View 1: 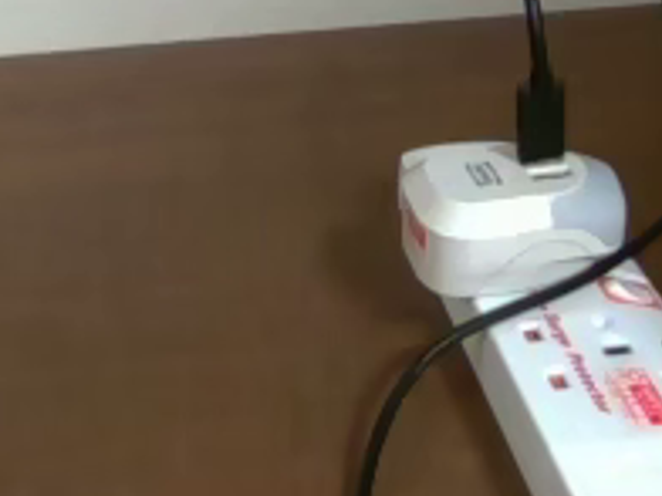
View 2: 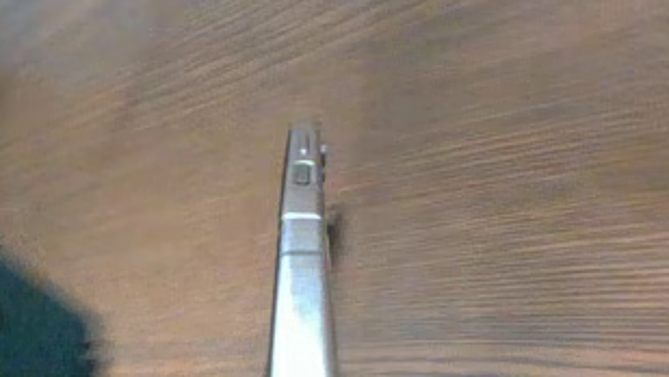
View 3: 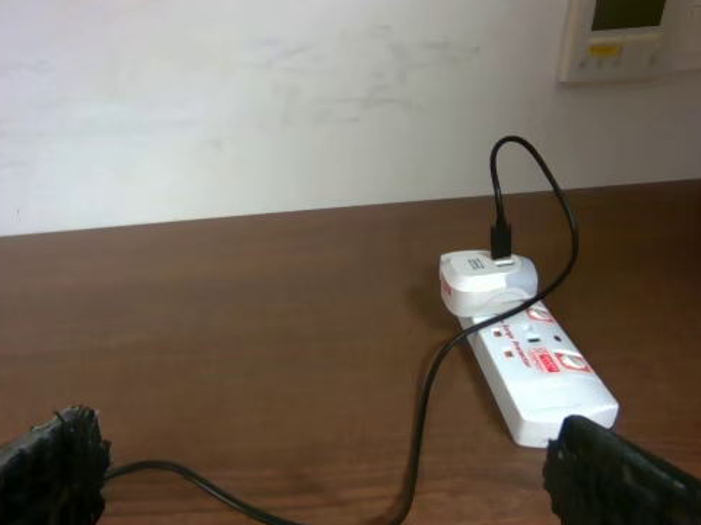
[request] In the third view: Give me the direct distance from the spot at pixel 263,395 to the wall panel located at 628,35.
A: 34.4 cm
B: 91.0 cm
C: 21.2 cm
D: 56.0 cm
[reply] D
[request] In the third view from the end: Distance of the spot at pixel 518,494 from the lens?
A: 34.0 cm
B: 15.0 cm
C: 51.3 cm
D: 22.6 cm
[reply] A
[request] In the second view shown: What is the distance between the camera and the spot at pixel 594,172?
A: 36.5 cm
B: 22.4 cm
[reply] B
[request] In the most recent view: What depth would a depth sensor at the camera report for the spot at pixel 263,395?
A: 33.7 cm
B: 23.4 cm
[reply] A
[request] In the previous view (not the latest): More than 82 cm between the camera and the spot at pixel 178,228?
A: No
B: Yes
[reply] A
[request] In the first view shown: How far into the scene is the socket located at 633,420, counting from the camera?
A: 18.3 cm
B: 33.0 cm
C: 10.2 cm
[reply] B
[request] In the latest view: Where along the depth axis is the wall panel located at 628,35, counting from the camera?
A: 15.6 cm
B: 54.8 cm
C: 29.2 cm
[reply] B
